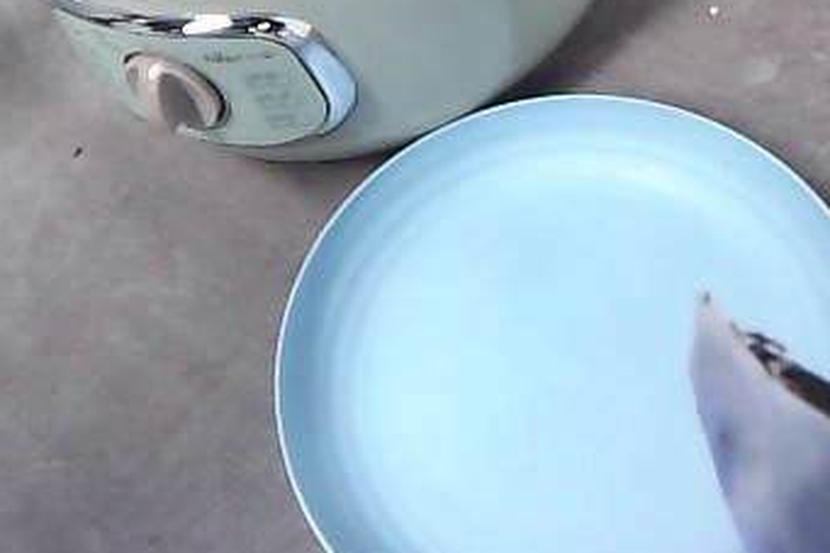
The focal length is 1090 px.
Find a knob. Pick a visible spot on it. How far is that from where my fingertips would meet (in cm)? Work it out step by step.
Where the fingertips would meet: at (322, 349), depth ≈ 13.4 cm
Knob: at (171, 93), depth ≈ 39.4 cm
Forward = object depth - fingertip depth = 39.4 - 13.4 = 26.0 cm
Right of the fingertips ≈ -5.5 cm
Down from the fingertips ≈ -4.2 cm
Distance = sqrt(forward^2 + right^2 + down^2) = sqrt(26.0^2 + (-5.5)^2 + (-4.2)^2) = 26.9 cm
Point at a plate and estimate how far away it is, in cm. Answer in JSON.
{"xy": [495, 456], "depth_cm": 37.2}
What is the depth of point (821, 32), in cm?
42.2
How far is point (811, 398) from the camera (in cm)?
11.0
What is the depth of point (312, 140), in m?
0.415
